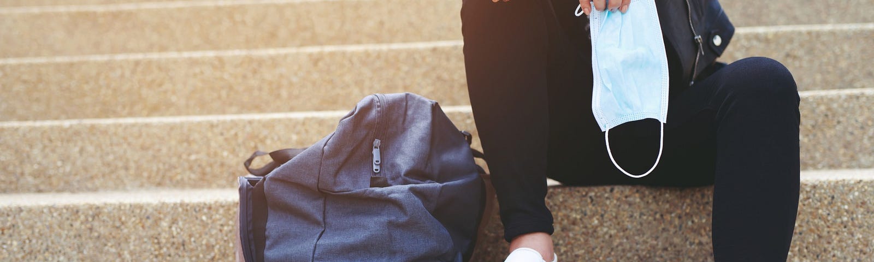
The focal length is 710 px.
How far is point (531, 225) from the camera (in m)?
0.92
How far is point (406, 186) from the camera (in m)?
0.92
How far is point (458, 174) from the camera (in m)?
0.97
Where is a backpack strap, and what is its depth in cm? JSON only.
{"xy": [273, 164], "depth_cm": 100.8}
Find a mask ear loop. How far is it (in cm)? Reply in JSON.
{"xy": [656, 158], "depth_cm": 97.3}
